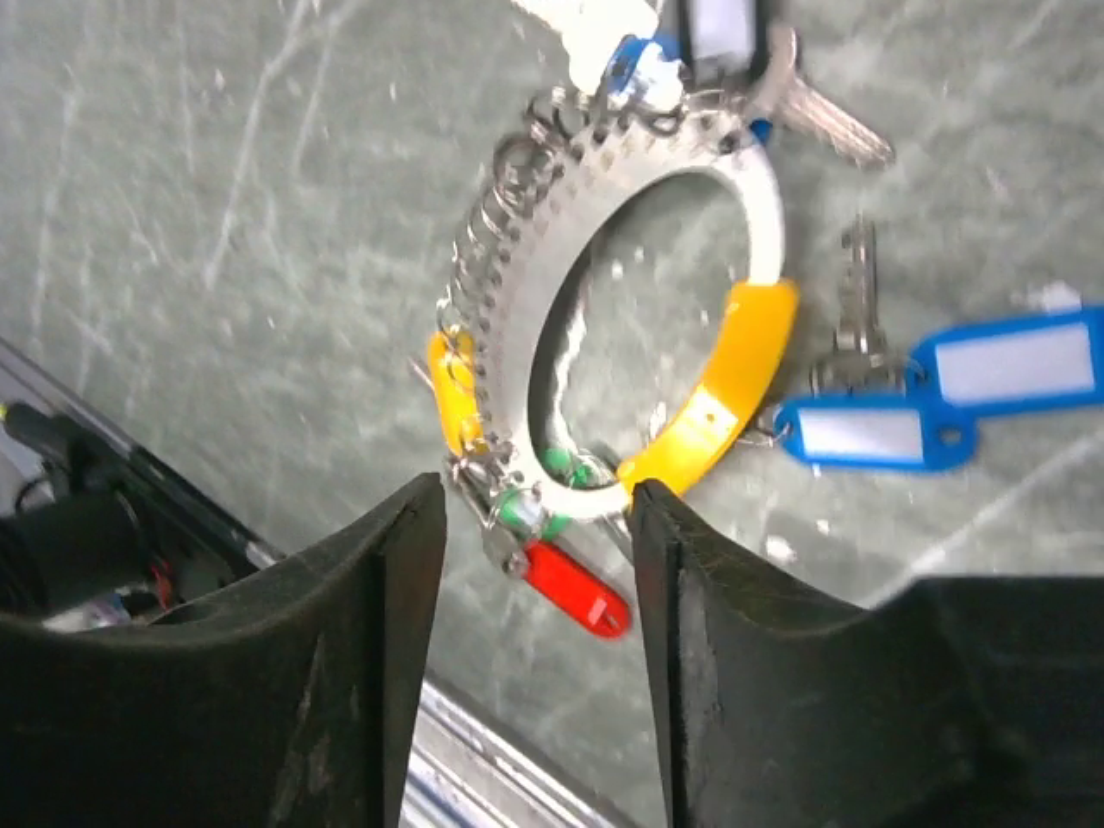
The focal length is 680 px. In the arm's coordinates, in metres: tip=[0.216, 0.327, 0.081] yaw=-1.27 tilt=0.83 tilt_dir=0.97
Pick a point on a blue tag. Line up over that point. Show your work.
Blue tag: at (1025, 363)
Going straight down, the gripper lands at: (660, 427)
Error right in the image ≈ 0.085 m
Error up in the image ≈ 0.026 m
Image right, in the arm's axes = (cos(yaw), sin(yaw)) = (cos(-1.27), sin(-1.27)) = (0.296, -0.955)
Image up, in the arm's axes = (-sin(yaw), cos(yaw)) = (0.955, 0.296)
Move = error right × image right + error up × image up = 0.085 × (0.296, -0.955) + 0.026 × (0.955, 0.296) = (0.050, -0.073) m
New position = tip + move = (0.216, 0.327) + (0.050, -0.073) = (0.266, 0.254) m
Length of the move = √(0.050² + (-0.073)²) = 0.088 m
Lined up to begin with (within 0.02 m)? 0.088 ≥ 0.02, so no
